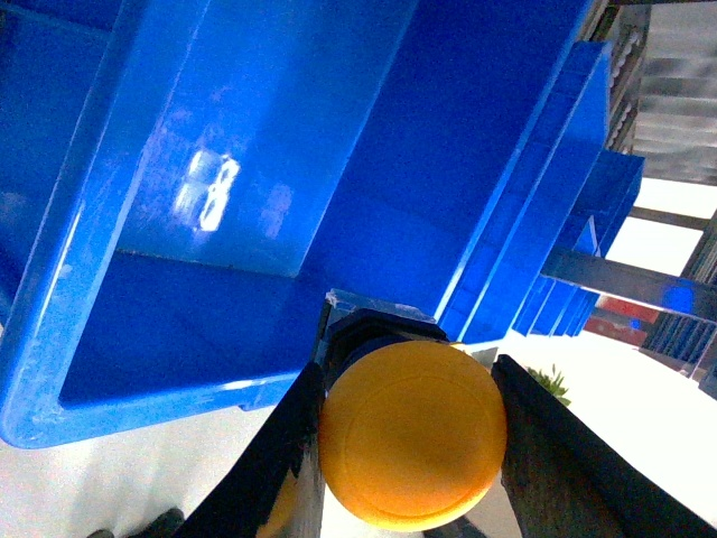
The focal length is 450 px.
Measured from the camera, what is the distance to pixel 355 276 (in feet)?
1.577

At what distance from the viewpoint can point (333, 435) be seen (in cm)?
8.3

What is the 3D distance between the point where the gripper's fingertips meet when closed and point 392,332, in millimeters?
22

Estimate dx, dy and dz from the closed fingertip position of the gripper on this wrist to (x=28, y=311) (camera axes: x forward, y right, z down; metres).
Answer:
(0.034, -0.110, -0.010)

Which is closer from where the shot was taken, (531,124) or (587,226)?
(531,124)

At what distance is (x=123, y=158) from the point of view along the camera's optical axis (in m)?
0.134

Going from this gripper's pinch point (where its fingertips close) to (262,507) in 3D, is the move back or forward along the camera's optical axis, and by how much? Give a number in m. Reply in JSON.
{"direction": "back", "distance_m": 0.038}

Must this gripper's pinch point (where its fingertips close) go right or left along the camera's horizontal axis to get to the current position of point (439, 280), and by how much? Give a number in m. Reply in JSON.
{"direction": "right", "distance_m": 0.071}

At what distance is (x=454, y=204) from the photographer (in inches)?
17.16

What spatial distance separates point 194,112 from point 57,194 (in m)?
0.221

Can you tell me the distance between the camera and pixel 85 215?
0.435 feet

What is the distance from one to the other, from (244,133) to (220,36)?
0.076 m

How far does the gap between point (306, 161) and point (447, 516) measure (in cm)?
40.0

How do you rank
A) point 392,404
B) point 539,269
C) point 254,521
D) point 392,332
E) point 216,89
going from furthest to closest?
point 539,269
point 216,89
point 392,332
point 392,404
point 254,521

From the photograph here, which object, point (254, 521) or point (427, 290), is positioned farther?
point (427, 290)

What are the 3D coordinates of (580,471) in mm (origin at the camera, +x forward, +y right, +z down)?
(67, 34, 30)

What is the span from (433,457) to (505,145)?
389 mm

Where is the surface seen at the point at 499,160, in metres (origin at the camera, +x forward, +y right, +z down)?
(0.419, 0.133, -0.107)

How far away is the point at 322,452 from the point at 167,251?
0.317 m

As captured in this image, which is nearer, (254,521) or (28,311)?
(254,521)

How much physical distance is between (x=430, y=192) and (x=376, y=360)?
1.254 ft

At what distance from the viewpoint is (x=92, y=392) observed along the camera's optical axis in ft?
0.547

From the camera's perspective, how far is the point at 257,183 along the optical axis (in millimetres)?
408

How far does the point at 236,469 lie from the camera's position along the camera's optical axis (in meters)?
0.070

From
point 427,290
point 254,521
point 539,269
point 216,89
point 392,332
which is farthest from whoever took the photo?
point 539,269

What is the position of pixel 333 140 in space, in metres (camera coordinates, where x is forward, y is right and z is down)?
(0.464, -0.025, -0.139)

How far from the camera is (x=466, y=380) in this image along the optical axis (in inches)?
3.33
